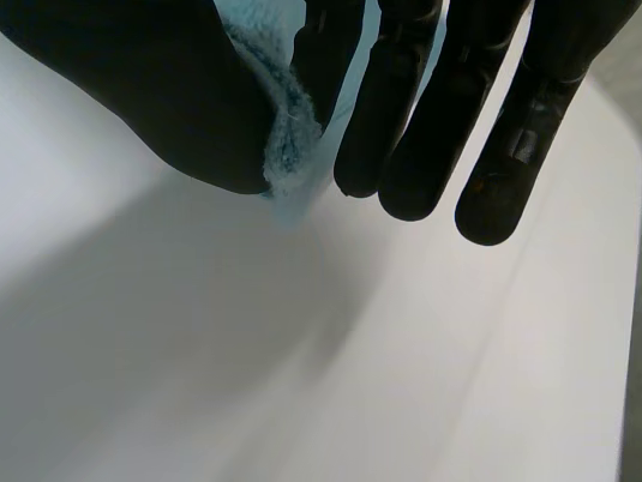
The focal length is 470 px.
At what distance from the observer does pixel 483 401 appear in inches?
10.00

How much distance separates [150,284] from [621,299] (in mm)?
390

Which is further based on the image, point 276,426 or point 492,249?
point 492,249

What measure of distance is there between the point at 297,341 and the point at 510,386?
0.470 feet

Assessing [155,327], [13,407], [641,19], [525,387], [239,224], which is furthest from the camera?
[641,19]

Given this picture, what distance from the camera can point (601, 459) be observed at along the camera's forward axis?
0.969 feet

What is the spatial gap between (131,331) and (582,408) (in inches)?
11.19

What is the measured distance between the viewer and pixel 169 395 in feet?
0.562

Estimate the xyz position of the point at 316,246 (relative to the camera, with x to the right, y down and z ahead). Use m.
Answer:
(-0.002, 0.003, 0.234)

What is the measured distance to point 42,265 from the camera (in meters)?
0.166

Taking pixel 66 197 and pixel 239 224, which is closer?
pixel 66 197

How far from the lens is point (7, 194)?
0.559 ft

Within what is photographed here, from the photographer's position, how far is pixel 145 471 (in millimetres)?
159

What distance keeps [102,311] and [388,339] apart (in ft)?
0.426

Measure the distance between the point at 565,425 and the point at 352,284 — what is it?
0.173 m

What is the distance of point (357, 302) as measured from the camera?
0.764 feet

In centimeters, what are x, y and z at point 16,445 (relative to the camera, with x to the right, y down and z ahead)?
(-9.1, 6.1, 14.5)

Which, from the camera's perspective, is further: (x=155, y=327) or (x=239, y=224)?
(x=239, y=224)

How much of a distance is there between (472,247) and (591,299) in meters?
0.139

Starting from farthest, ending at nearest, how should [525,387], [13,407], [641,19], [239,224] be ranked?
[641,19], [525,387], [239,224], [13,407]

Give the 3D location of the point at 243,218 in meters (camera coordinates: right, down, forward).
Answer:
(-0.035, -0.010, 0.217)

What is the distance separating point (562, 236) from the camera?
0.377 m

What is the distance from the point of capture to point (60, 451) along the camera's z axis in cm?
15.0
